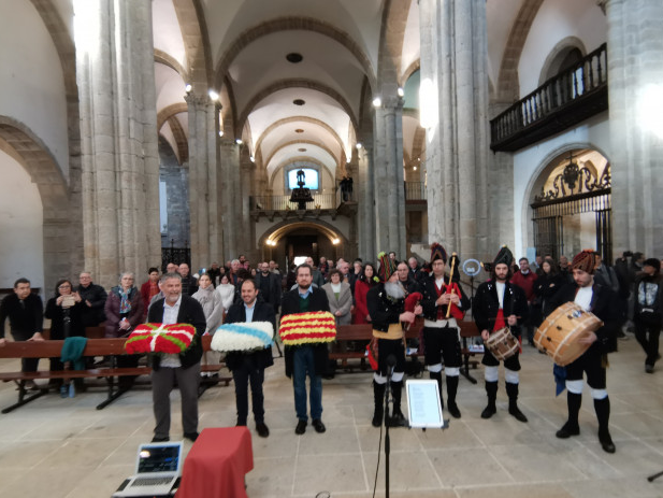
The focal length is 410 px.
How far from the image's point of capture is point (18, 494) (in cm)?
333

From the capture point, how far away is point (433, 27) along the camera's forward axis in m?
8.70

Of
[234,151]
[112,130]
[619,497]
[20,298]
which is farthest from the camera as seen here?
[234,151]

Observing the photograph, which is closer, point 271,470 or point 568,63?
point 271,470

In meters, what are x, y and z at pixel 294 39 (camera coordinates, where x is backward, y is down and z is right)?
(-19.55, -9.86, -1.70)

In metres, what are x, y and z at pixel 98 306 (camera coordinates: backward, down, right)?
(-6.40, 0.86, -3.53)

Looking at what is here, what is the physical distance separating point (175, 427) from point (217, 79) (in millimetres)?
14789

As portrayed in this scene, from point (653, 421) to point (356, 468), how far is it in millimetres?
3184

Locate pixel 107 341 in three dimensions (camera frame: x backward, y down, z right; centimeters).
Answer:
(-545, 120, -289)

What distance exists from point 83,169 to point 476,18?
8.32 metres

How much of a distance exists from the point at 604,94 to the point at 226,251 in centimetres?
1474

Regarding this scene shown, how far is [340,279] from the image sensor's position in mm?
7178

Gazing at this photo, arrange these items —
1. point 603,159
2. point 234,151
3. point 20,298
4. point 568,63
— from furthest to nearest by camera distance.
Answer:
point 234,151, point 603,159, point 568,63, point 20,298

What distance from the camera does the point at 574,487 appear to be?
3.08m

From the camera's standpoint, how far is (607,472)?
327 centimetres

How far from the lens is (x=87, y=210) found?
7999mm

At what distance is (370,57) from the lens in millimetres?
16724

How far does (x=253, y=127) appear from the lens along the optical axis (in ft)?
97.3

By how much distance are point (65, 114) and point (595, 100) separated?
53.8ft

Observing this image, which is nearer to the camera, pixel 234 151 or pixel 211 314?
pixel 211 314

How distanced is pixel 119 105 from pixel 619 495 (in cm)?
924

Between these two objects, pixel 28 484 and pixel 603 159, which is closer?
pixel 28 484

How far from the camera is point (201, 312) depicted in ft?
14.0
